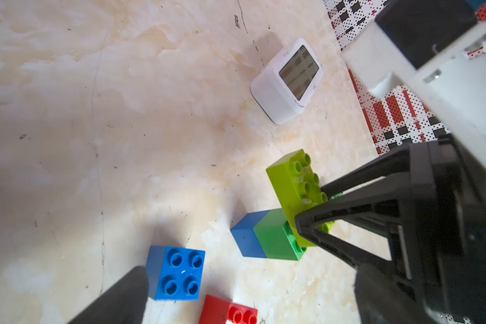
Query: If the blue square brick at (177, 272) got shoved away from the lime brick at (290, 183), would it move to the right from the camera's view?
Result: no
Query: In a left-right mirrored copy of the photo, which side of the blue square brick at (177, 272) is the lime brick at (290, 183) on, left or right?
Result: left
